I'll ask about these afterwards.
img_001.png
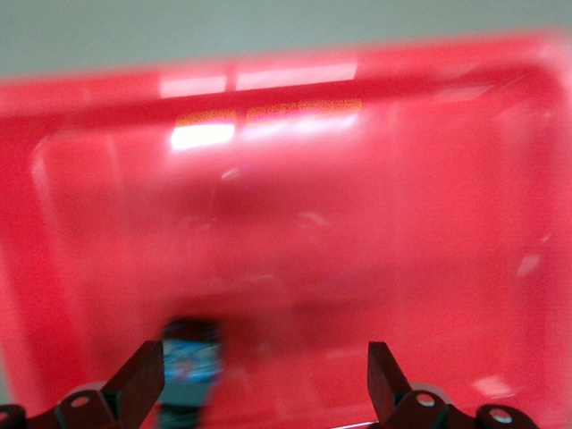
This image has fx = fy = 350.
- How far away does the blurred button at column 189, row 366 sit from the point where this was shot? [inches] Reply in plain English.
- 8 in.
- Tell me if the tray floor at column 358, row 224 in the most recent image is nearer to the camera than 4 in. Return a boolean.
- false
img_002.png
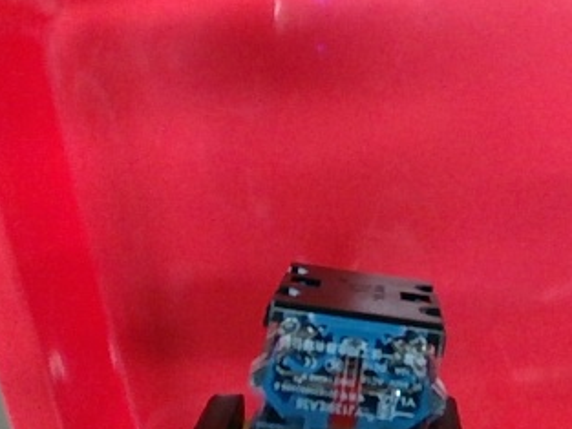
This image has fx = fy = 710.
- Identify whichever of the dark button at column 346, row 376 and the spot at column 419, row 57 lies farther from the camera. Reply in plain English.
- The spot at column 419, row 57.
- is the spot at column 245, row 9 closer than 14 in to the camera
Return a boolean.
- true
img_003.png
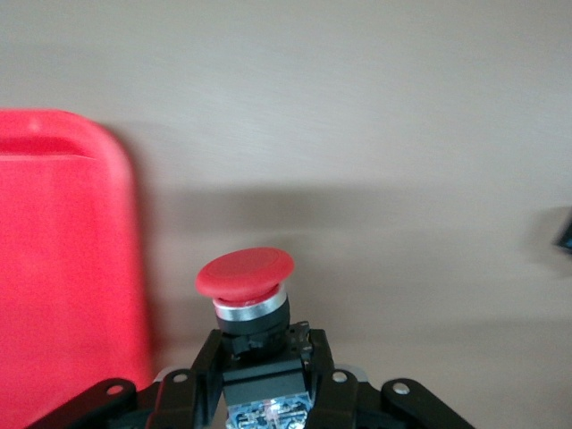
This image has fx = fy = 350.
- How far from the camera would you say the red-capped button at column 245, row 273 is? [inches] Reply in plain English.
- That's 5 in.
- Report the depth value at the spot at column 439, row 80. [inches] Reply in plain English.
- Roughly 9 in from the viewpoint.
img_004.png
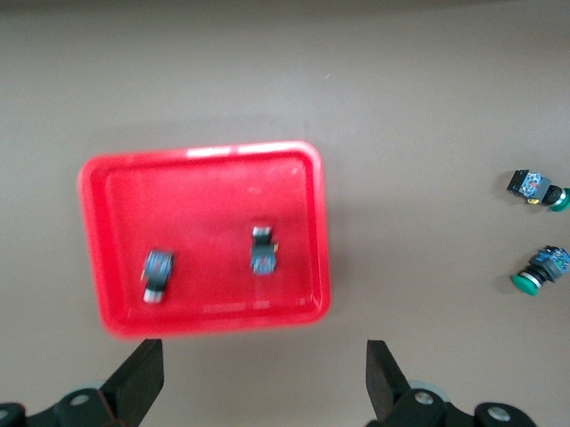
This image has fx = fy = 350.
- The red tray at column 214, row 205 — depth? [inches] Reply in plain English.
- It's 20 in away.
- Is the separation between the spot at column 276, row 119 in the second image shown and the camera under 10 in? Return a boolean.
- true
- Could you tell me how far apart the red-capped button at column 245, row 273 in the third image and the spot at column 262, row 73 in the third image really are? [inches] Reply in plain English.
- My estimate is 6 in.
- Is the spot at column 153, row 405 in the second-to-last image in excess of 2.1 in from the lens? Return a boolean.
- true
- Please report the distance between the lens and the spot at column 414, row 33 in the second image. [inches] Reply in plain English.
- Maybe 8 in.
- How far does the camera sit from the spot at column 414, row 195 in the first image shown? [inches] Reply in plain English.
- The spot at column 414, row 195 in the first image shown sits about 9 in away.
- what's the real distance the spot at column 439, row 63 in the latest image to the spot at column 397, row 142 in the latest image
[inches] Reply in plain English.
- Around 5 in.
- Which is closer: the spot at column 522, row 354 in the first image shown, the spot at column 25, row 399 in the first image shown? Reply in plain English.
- The spot at column 25, row 399 in the first image shown is nearer the lens.
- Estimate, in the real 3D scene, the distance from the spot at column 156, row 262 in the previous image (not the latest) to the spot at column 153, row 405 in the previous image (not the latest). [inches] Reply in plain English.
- Somewhere around 5 in.
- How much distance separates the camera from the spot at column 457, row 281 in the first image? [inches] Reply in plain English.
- Approximately 9 in.
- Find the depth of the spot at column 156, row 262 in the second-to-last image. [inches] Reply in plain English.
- 9 in or so.
